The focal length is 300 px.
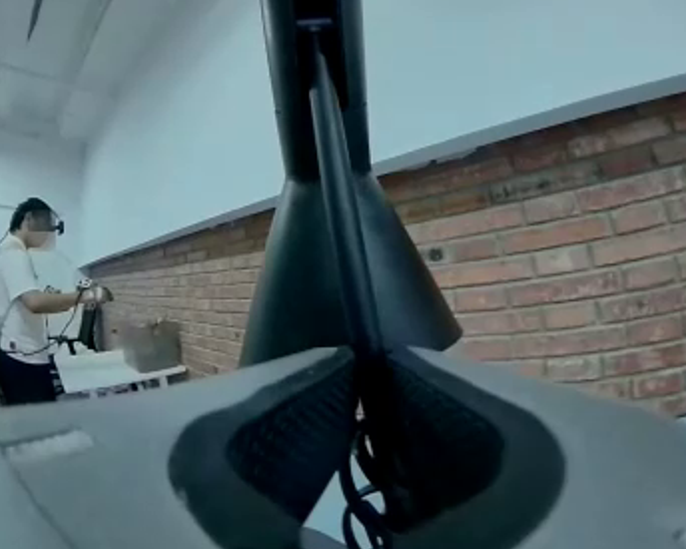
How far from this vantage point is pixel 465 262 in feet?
2.214

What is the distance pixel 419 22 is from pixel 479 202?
1.517ft

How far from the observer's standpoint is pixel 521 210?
0.585 metres

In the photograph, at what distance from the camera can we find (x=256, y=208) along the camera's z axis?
967mm

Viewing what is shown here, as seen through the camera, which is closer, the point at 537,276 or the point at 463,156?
the point at 537,276

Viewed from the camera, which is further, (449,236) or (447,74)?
(449,236)

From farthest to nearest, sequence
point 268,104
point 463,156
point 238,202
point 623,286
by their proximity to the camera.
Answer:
point 238,202 → point 268,104 → point 463,156 → point 623,286

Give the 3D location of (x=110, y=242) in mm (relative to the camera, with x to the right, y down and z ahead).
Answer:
(-1748, -159, 1985)

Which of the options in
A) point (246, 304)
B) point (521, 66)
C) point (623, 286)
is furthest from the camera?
point (246, 304)

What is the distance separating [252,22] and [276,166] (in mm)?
698

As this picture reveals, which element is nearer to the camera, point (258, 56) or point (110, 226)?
point (258, 56)

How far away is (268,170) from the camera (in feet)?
2.858

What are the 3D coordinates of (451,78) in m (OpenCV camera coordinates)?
(0.230, -0.404, 0.518)

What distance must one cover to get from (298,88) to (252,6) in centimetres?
136.0

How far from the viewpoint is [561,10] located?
35.6 centimetres

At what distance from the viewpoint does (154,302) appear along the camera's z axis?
1.785 meters

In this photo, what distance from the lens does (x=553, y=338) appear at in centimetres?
57.5

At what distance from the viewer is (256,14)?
2.971 feet

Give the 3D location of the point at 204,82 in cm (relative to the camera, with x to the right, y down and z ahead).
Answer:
(-65.7, -83.9, 113.0)

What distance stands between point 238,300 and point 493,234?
0.980m

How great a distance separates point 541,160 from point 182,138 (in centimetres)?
144.4

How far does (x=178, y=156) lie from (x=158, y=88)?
0.716 metres

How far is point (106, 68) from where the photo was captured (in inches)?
75.09
